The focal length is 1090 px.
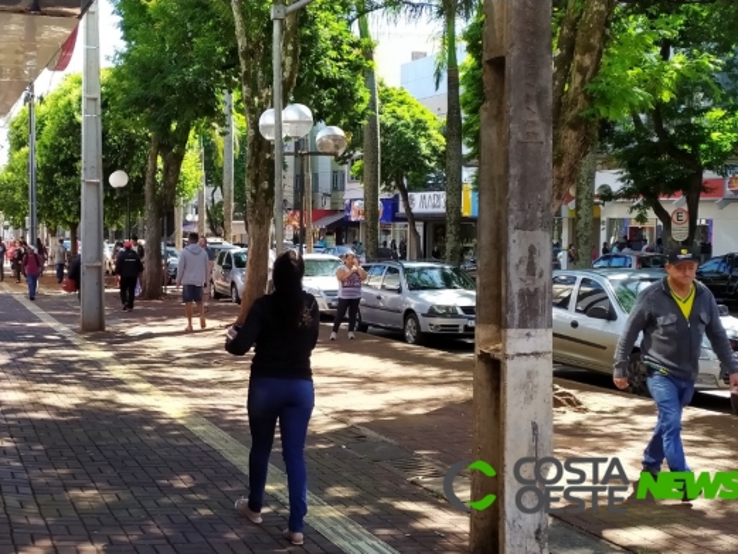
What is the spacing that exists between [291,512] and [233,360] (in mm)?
9212

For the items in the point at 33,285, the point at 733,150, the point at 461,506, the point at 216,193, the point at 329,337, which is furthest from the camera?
the point at 216,193

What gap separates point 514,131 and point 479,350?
117cm

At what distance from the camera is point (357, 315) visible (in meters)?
19.5

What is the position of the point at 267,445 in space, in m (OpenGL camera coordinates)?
(-0.59, -0.97, -6.29)

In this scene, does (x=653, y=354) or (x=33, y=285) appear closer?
(x=653, y=354)

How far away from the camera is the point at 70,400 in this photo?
1116cm

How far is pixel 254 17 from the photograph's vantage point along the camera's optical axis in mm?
19661

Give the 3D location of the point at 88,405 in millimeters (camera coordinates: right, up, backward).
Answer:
(-2802, -1288, -10843)

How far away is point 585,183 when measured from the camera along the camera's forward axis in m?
27.0

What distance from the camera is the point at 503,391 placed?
18.0 ft

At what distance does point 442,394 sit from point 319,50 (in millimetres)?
13450

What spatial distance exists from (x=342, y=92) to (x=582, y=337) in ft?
41.9

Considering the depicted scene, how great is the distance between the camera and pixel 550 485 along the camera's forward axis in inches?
221

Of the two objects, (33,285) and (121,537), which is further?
(33,285)

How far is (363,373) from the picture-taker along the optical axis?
14130 mm

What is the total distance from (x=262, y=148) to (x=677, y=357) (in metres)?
12.2

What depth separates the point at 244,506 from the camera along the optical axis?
21.9 ft

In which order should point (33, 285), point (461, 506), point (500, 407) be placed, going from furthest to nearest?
1. point (33, 285)
2. point (461, 506)
3. point (500, 407)

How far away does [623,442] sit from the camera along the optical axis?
31.0 feet

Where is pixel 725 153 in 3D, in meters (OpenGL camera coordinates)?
(10.69, 3.69, -33.15)

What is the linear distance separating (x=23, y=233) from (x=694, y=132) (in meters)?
48.6

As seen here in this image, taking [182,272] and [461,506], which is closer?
[461,506]
